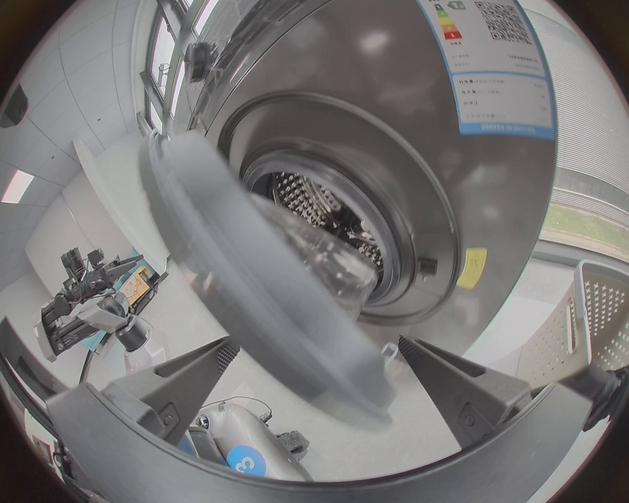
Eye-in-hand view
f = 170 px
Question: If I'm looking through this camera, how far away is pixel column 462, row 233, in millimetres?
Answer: Approx. 106 mm

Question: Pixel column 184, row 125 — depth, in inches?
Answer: Approx. 8.5 in

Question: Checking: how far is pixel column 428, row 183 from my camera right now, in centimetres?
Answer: Approx. 10.1 cm

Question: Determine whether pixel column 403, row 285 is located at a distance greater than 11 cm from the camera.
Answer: Yes

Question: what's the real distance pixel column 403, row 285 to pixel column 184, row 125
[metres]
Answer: Approx. 0.442 m

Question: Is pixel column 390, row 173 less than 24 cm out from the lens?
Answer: Yes

